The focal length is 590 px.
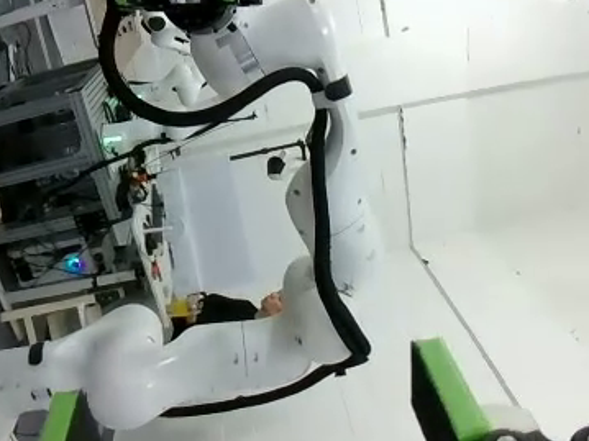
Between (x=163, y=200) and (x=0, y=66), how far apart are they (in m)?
1.26

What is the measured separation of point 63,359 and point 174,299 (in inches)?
77.82

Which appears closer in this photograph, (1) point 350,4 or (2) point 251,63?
(2) point 251,63

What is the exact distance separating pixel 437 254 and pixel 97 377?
3578 mm

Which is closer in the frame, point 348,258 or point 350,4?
point 348,258

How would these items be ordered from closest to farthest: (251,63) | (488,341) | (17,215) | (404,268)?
(251,63)
(17,215)
(488,341)
(404,268)

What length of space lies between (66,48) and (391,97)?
208.4 cm

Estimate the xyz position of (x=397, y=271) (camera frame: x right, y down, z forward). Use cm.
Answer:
(71.9, 35.0, 407.6)

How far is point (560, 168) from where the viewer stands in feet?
13.45

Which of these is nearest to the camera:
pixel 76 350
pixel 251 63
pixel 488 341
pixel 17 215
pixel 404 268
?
pixel 251 63

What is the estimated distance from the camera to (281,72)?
0.70 metres

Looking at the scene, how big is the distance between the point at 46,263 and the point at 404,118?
7.874 feet

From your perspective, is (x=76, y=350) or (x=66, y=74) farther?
(x=66, y=74)

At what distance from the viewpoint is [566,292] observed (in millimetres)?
3392

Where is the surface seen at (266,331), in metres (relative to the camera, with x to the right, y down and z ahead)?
(-0.040, 0.167, 0.881)

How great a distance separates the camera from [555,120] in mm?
3932

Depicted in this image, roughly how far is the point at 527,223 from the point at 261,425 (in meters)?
2.51

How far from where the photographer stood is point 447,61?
368.5 cm

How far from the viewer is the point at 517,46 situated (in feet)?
12.07

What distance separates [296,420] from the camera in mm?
2962

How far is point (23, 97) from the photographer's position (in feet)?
8.00

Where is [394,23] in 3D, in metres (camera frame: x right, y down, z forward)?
(0.642, -1.214, 3.541)

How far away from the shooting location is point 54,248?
262.6cm
